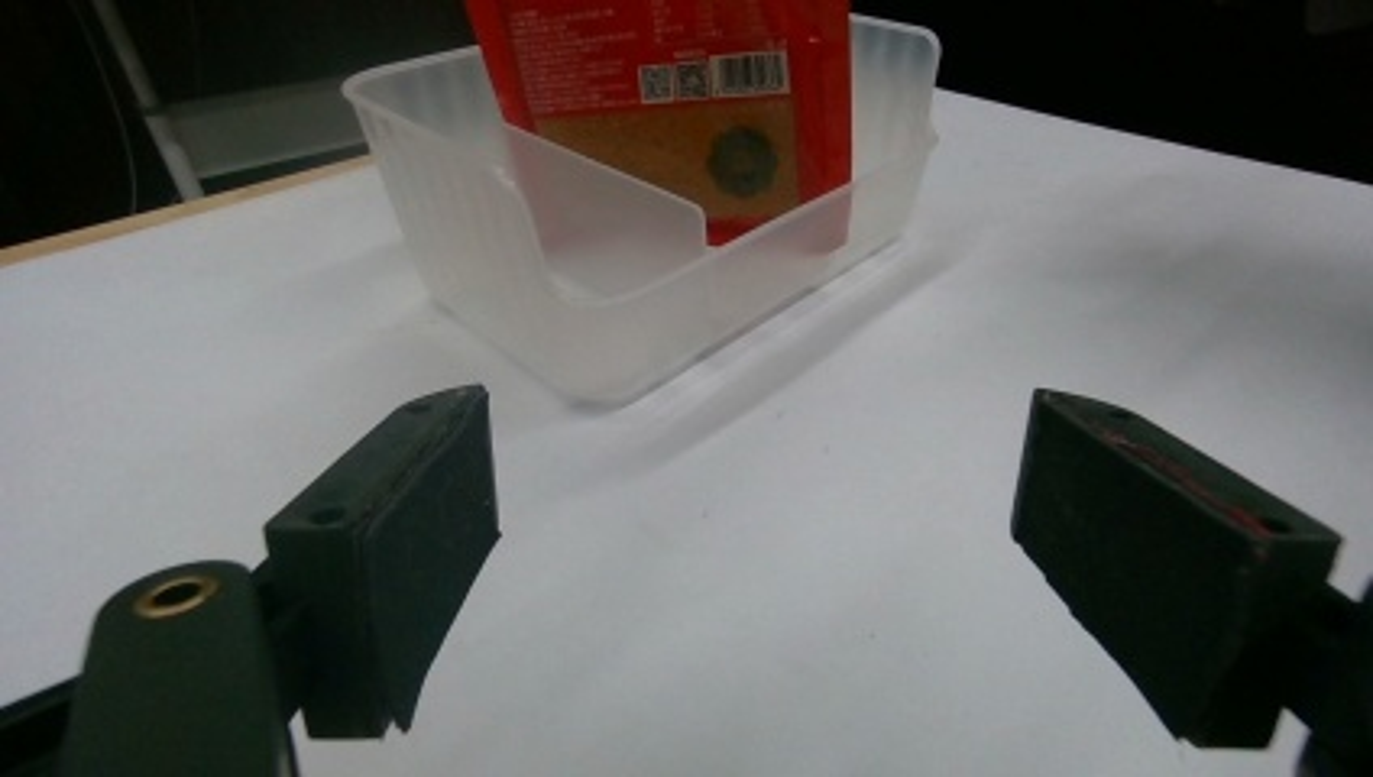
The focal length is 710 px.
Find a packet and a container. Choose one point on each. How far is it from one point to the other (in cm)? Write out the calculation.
Packet: pixel (688, 89), depth ≈ 29.0 cm
Container: pixel (565, 260), depth ≈ 31.8 cm
Offset in the image plane ≈ 8.6 cm
Depth offset = 31.8 - 29.0 = 2.8 cm
Total distance = √(offset in the image plane² + depth offset²) = √(8.6² + 2.8²) = 9.0 cm
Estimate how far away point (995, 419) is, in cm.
25.7
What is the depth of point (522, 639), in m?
0.188
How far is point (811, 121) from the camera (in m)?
0.288
